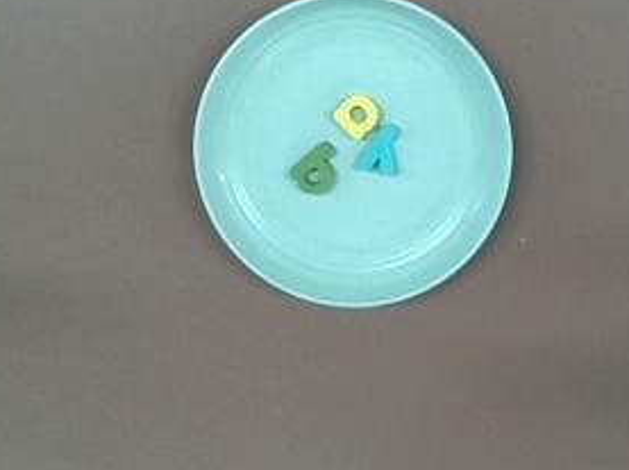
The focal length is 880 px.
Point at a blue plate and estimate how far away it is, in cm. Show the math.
Location: (368, 241)
Edge pixels: (194, 148), (512, 148)
Apparent span = 512 - 194 = 318 px
Actual span ≈ 19.8 cm
Distance from the camera = focal length · actual span / apparent span = 880 · 19.8 / 318 = 54.8 cm
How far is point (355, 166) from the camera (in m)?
0.57
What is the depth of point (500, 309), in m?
0.59
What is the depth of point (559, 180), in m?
0.57
